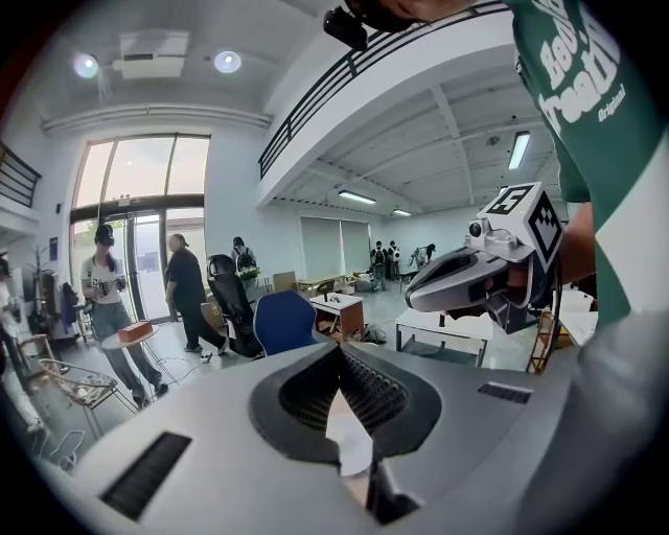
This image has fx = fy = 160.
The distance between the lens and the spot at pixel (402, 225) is 5.43 m.
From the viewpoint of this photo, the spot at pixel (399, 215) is 5.37 m away.
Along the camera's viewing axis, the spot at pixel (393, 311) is 3.12 m out.
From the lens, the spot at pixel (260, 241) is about 3.45 m away.
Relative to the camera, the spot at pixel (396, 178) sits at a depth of 3.04 m.
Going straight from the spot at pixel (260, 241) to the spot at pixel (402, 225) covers 4.73 m.
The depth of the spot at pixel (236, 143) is 2.87 m.
